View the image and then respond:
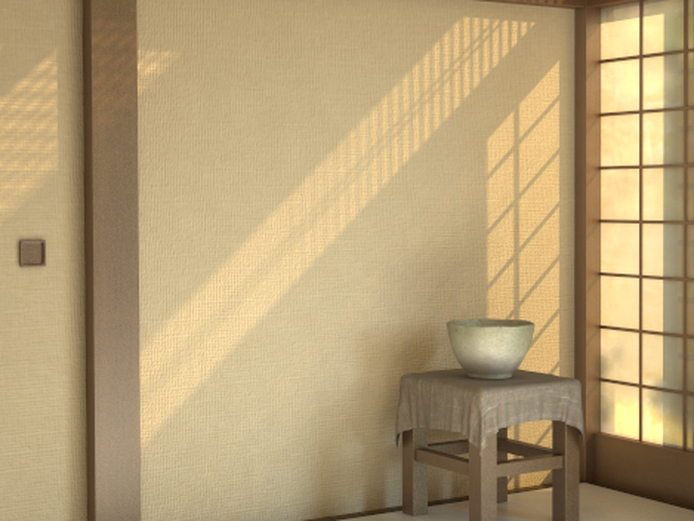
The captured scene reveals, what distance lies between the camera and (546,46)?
6.18 metres

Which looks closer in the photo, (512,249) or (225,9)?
(225,9)

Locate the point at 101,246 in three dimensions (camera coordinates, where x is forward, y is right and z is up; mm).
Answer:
(4874, -922, 52)

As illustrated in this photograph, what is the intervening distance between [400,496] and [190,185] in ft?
5.59

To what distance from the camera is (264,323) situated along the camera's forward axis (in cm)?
538

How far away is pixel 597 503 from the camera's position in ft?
19.2

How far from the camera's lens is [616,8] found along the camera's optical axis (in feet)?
20.3

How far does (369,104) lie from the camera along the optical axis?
563 cm

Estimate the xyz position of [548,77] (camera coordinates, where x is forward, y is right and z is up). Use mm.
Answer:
(6196, 934, 853)

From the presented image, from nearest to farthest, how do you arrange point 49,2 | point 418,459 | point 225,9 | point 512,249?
point 49,2, point 225,9, point 418,459, point 512,249

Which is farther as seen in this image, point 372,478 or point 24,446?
point 372,478

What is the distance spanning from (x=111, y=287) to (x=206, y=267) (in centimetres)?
46

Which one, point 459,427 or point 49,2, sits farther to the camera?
point 459,427

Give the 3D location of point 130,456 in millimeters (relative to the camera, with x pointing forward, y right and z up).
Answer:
(4979, -825, -749)

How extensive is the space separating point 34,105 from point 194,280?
3.10ft

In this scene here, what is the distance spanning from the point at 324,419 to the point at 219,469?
0.53 metres

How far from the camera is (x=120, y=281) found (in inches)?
194

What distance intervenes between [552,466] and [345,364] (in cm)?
94

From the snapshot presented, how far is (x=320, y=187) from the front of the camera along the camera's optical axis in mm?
5506

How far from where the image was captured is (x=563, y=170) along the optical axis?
627 cm

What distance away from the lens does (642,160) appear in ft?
19.9

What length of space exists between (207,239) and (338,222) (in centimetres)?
63

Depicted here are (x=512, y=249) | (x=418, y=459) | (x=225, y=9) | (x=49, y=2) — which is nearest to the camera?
(x=49, y=2)
